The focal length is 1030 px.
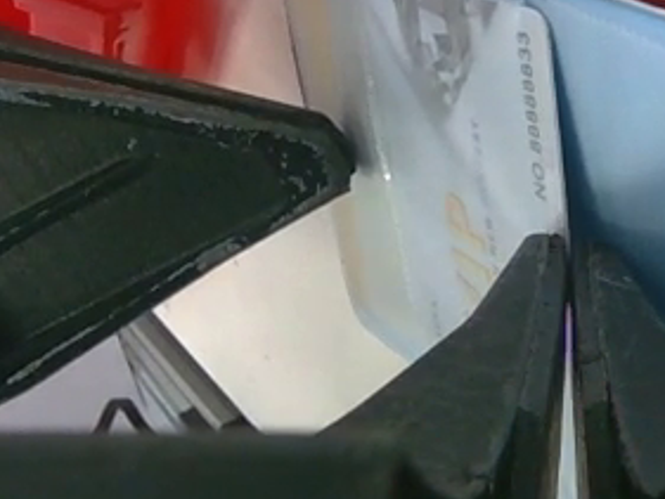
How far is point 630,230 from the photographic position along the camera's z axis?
135 millimetres

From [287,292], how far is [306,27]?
0.481 ft

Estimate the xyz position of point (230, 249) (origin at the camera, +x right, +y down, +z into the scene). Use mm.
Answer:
(-18, 0, 205)

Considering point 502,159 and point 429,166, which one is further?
point 429,166

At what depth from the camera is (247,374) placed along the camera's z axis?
46.5cm

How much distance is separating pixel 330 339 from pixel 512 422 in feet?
0.79

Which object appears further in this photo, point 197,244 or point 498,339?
point 197,244

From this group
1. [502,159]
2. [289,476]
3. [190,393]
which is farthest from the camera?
[190,393]

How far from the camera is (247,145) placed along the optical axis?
200 mm

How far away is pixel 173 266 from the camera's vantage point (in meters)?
0.20

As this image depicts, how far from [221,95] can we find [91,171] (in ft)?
0.09

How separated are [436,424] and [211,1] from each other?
9.19 inches

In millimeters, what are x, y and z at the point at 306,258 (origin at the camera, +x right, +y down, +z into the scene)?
(-6, 2, 312)

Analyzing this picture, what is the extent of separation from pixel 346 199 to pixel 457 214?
5.1 cm

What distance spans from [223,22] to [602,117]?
7.17 inches

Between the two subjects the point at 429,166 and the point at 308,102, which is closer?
the point at 429,166

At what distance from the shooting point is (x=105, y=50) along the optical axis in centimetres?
28.1

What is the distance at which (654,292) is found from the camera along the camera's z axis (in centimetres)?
13.6

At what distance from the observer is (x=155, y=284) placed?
203 millimetres

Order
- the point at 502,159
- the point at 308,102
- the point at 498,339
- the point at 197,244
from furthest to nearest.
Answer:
the point at 308,102 > the point at 197,244 > the point at 502,159 > the point at 498,339

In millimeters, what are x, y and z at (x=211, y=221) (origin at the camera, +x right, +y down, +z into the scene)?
(-21, -6, 204)

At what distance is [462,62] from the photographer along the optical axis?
0.523ft

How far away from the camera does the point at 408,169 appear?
193mm
